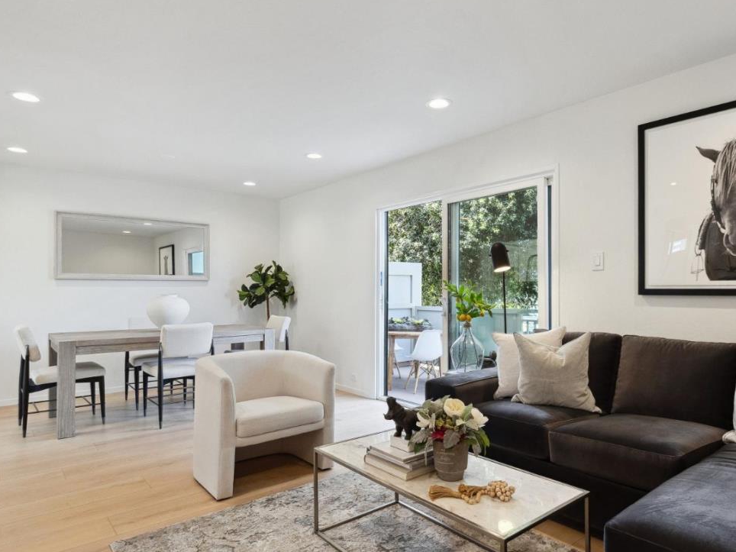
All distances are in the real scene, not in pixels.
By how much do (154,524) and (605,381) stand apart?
256cm

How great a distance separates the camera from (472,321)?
4.22 m

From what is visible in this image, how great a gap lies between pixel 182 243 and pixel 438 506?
539cm

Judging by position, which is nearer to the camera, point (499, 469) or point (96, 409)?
point (499, 469)

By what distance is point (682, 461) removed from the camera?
193 cm

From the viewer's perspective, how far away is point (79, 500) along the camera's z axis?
287cm

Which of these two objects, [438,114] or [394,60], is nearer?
[394,60]

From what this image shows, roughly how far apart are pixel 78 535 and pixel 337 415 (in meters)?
2.35

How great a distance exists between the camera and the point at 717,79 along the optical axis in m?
2.72

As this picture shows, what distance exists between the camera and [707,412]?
2334 millimetres

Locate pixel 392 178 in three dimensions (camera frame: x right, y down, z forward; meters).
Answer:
(0.27, -0.98, 5.09)

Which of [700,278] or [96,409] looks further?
[96,409]

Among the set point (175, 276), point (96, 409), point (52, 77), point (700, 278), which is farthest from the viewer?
point (175, 276)

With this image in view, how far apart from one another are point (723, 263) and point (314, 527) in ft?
8.50

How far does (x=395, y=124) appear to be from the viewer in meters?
3.91

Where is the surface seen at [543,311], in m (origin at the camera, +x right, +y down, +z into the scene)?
(1.33, 0.27, 3.63)

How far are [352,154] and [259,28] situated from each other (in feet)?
7.37

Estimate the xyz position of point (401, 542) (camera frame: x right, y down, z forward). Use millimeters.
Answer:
(165, 1233, 2248)

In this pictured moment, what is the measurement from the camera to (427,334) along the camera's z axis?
4976mm

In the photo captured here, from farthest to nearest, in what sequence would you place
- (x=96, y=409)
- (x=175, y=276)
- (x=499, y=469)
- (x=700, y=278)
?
(x=175, y=276)
(x=96, y=409)
(x=700, y=278)
(x=499, y=469)

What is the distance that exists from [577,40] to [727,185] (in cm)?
116

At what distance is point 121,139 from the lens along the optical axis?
446 centimetres

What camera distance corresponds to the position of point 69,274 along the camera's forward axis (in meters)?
5.58
